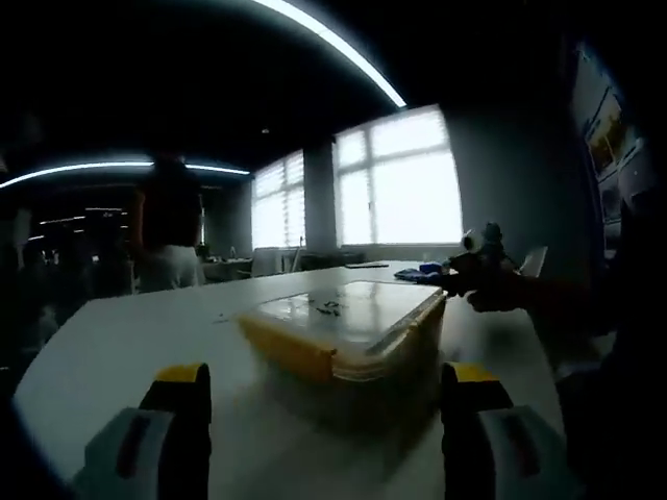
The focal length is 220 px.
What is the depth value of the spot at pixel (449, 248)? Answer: 6.9 ft.
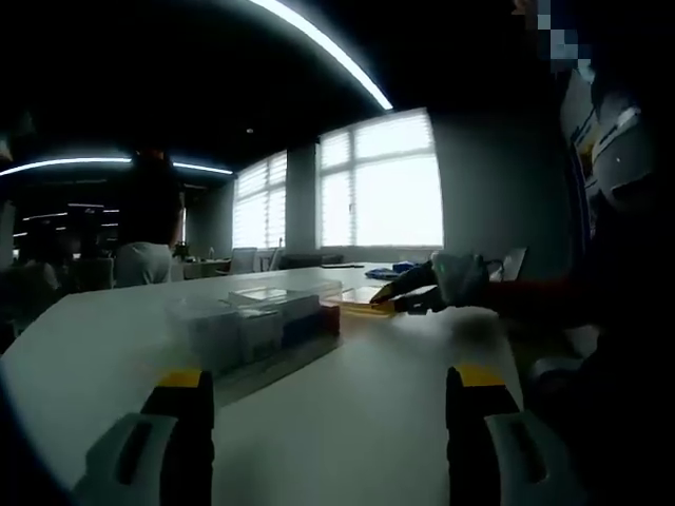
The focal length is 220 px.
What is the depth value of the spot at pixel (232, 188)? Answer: 14.3 ft.
